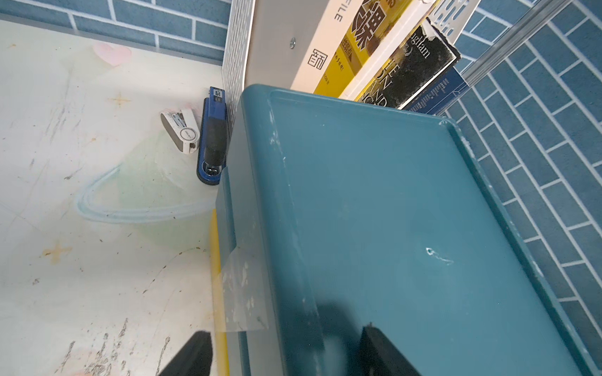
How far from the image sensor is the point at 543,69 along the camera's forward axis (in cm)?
57.8

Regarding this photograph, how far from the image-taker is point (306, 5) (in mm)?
190

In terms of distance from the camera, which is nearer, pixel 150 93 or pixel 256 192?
pixel 256 192

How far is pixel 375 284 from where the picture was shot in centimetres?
11.1

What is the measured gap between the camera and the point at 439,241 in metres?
0.144

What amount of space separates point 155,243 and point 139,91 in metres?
0.239

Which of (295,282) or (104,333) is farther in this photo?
(104,333)

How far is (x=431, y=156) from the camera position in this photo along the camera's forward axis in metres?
0.181

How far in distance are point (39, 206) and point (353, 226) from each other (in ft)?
1.132

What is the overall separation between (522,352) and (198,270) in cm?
29.1

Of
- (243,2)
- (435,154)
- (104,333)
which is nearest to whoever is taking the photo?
(435,154)

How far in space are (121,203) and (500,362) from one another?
14.49 inches

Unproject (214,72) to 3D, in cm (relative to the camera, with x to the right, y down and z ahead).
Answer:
(-16.8, -20.5, 44.9)

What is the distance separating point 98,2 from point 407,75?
495mm

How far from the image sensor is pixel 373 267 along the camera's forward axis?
115 millimetres

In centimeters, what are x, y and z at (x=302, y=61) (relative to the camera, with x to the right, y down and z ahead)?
(0.0, -9.7, 19.9)

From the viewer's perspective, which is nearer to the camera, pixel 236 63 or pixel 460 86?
pixel 236 63

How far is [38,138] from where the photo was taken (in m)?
0.277

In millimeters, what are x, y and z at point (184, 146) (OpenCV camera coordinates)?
(-171, -56, 335)

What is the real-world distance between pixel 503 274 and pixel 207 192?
320 millimetres

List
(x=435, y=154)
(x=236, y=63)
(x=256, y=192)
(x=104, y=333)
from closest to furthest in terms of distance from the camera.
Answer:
1. (x=256, y=192)
2. (x=435, y=154)
3. (x=104, y=333)
4. (x=236, y=63)

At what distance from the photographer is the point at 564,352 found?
144 millimetres

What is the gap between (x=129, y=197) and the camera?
0.948 ft
